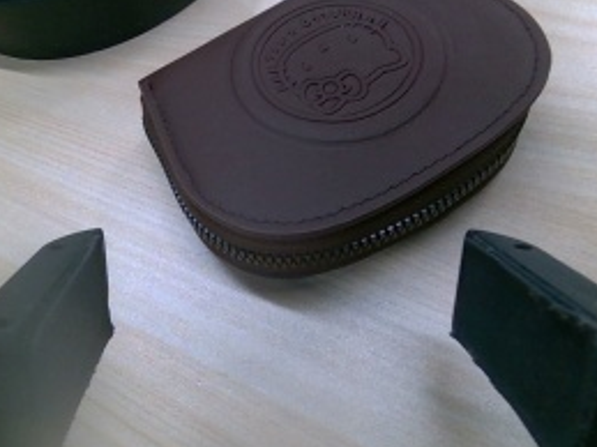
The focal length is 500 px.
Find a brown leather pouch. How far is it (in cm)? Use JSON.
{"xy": [333, 123], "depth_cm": 13.2}
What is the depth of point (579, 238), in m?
0.131
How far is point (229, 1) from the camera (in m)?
0.208
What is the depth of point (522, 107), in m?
0.122
